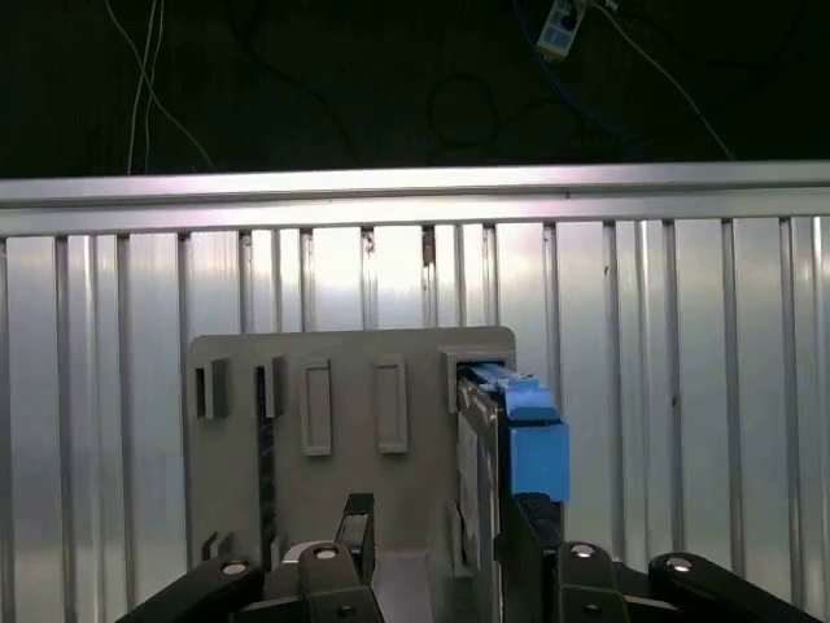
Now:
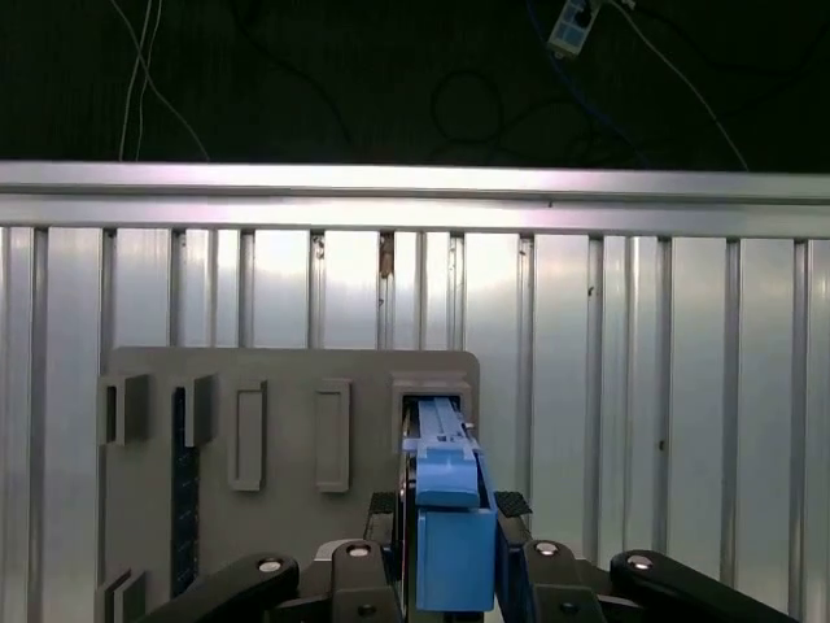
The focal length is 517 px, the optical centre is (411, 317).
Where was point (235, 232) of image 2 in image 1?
[295, 232]
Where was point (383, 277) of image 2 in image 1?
[425, 266]
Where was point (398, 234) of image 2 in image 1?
[438, 227]
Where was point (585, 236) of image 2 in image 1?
[599, 222]
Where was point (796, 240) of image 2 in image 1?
[781, 218]
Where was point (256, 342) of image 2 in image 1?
[318, 327]
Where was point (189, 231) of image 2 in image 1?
[255, 232]
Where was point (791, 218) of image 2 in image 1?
[777, 199]
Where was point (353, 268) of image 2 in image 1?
[400, 259]
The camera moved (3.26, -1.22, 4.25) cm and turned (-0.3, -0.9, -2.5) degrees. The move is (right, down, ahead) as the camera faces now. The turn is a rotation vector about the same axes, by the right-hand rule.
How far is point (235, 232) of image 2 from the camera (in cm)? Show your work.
Match in image 1: (295, 232)
Lens distortion: small
With the camera's turn undone = (295, 232) rotated by (0.3, 0.9, 2.5) degrees = (307, 225)
Parallax in x = 307 − 235 = 72 px
Pixels from centre = 307 − 411 = -104 px
Depth = (focal length × move right − pixels from centre × move ahead) / parallax = (517 × 3.26 − (-104) × 4.25) / 72 = (1685.42 − (-442)) / 72 = 2127.42 / 72 = 29.5 cm
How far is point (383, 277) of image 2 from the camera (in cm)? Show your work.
Match in image 1: (425, 266)
Lens distortion: small
With the camera's turn undone = (425, 266) rotated by (0.3, 0.9, 2.5) degrees = (435, 264)
Parallax in x = 435 − 383 = 52 px
Pixels from centre = 435 − 411 = 24 px
Depth = (focal length × move right − pixels from centre × move ahead) / parallax = (517 × 3.26 − 24 × 4.25) / 52 = (1685.42 − 102) / 52 = 1583.42 / 52 = 30.5 cm
